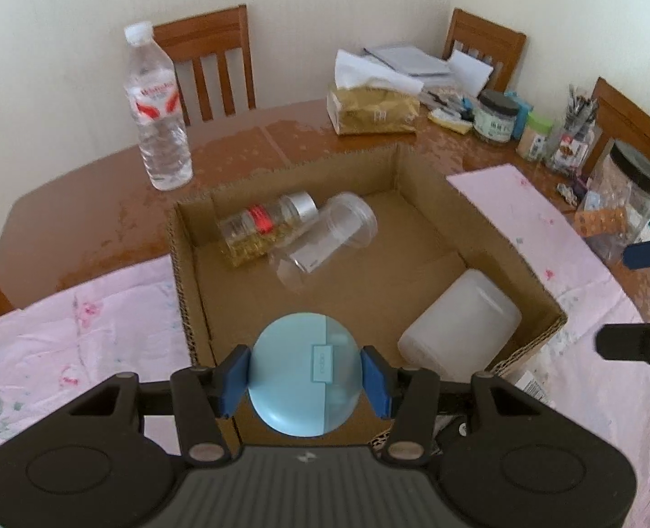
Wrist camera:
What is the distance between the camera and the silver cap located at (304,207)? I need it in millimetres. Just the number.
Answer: 305
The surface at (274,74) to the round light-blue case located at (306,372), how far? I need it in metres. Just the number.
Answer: 1.232
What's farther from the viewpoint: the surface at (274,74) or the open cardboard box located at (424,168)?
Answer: surface at (274,74)
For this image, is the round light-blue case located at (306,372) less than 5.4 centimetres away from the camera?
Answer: No.
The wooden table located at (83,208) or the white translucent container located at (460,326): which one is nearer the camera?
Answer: white translucent container
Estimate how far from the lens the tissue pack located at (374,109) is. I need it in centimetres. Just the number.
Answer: 45.8
